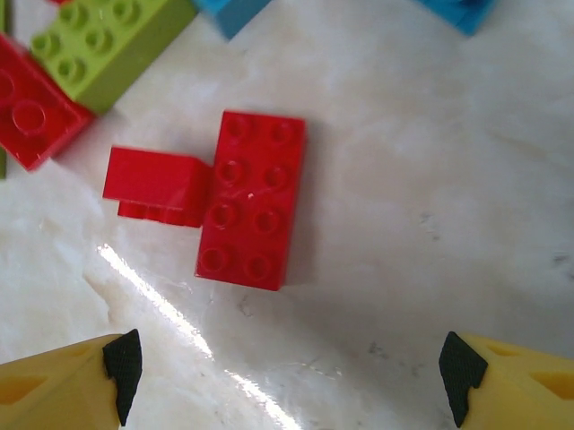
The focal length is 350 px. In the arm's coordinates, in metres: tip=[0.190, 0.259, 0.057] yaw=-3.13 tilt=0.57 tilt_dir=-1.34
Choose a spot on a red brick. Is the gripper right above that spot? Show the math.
Red brick: at (252, 202)
Going straight down, the gripper lands at: (305, 319)
Error right in the picture ≈ -0.017 m
Error up in the picture ≈ 0.045 m
Picture right, in the arm's axes = (cos(yaw), sin(yaw)) = (cos(-3.13), sin(-3.13)) = (-1.000, -0.012)
Picture up, in the arm's axes = (-sin(yaw), cos(yaw)) = (0.012, -1.000)
Move = error right × picture right + error up × picture up = -0.017 × (-1.000, -0.012) + 0.045 × (0.012, -1.000) = (0.018, -0.045) m
Target = tip + move = (0.190, 0.259) + (0.018, -0.045) = (0.208, 0.214) m
Distance to move = √(0.018² + (-0.045)²) = 0.048 m
Lined up (within 0.02 m)? 0.048 ≥ 0.02, so no
